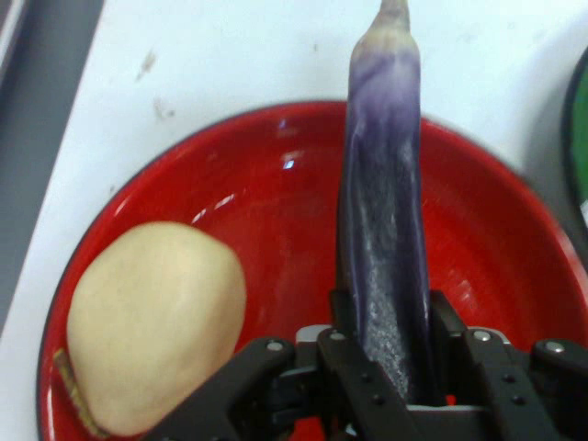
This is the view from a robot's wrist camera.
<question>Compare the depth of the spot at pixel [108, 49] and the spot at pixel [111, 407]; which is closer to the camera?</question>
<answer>the spot at pixel [111, 407]</answer>
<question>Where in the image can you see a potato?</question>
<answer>[152, 321]</answer>
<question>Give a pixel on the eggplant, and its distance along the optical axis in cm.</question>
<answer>[385, 212], 18 cm</answer>
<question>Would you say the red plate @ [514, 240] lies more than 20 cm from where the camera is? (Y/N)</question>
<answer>Y</answer>
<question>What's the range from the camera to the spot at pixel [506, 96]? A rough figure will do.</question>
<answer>31 cm</answer>
